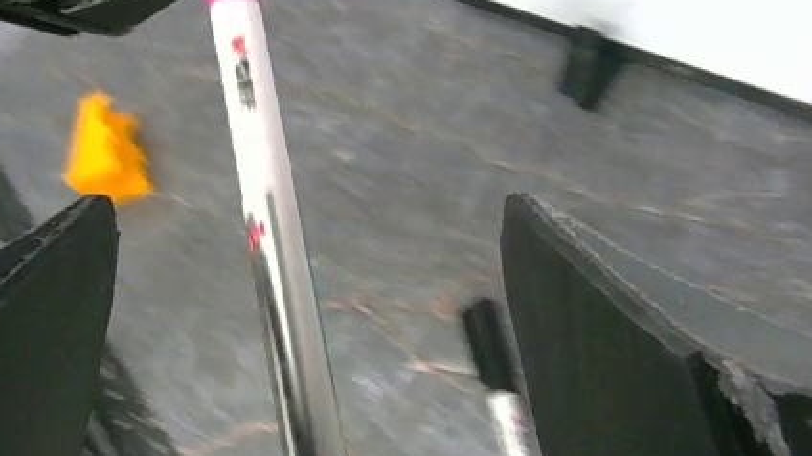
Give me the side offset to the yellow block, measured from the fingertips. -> 12.7 cm to the left.
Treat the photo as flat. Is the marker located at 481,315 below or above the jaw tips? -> Below.
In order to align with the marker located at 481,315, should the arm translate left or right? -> Right.
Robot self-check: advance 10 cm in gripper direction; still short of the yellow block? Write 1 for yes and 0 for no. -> 1
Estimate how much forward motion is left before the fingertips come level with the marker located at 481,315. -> 7.1 cm.
